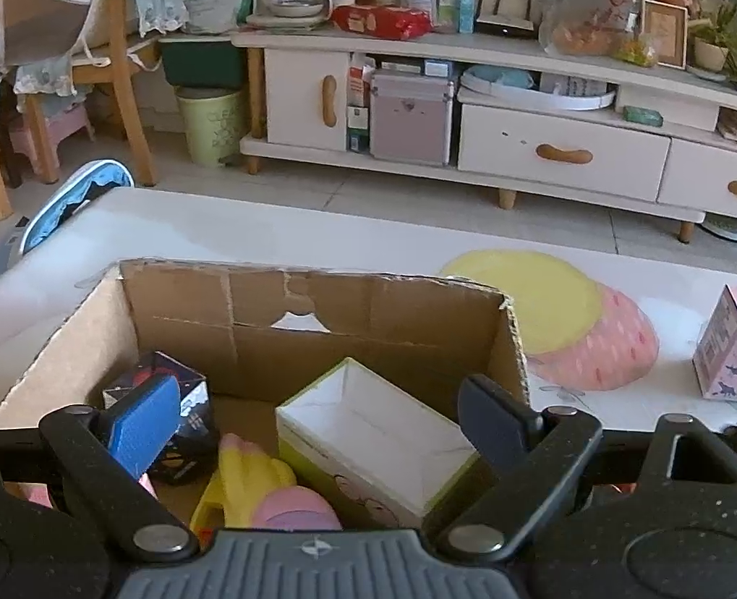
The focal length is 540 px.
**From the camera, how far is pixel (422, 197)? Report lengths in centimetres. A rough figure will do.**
143 centimetres.

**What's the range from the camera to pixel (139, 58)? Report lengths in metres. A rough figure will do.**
It's about 1.30 metres away.

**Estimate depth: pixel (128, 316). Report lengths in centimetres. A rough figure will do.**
About 30 centimetres from the camera.

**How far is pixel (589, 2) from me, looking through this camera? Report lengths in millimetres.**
Depth: 1102 millimetres.

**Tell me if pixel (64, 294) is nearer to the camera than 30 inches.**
Yes

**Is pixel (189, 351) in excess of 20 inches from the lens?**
No

